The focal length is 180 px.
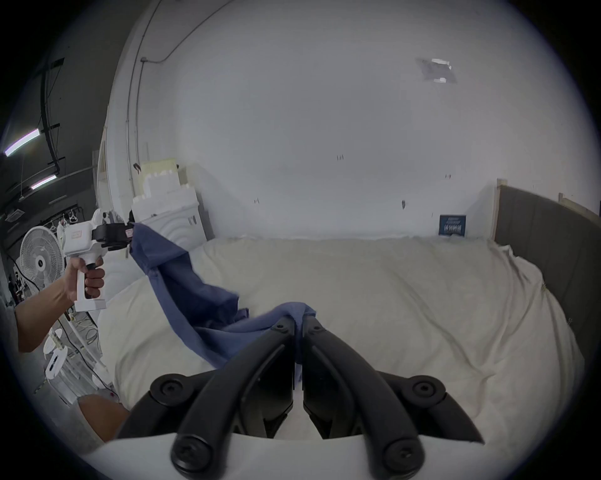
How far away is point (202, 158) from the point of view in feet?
4.449

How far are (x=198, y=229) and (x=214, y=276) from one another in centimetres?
87.8

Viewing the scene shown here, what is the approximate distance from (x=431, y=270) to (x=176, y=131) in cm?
241.2

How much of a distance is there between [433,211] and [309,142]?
0.822 metres

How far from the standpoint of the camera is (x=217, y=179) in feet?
4.458

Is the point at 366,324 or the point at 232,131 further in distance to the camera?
the point at 232,131

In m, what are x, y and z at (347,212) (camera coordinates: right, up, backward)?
(0.278, 0.162, -1.016)

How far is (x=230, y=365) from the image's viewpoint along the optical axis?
54 mm

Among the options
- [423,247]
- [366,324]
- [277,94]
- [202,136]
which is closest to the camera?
[366,324]

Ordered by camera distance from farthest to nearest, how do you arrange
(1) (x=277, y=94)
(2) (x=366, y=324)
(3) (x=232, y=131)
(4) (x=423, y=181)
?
(3) (x=232, y=131)
(1) (x=277, y=94)
(4) (x=423, y=181)
(2) (x=366, y=324)

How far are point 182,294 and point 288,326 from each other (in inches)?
6.63

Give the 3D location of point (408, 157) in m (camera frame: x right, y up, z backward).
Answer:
(0.568, 0.439, -0.762)

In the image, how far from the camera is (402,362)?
0.269m

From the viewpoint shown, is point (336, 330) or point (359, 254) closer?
point (336, 330)

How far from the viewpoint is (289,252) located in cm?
91.0

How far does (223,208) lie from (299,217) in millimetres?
738

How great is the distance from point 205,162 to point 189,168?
11.27 inches

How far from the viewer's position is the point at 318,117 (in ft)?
2.861

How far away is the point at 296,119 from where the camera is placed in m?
0.926

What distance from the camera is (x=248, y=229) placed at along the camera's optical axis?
54.91 inches

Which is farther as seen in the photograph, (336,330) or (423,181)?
(423,181)

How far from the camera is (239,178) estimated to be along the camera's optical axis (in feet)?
4.116

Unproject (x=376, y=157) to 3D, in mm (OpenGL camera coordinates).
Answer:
(409, 449, -836)
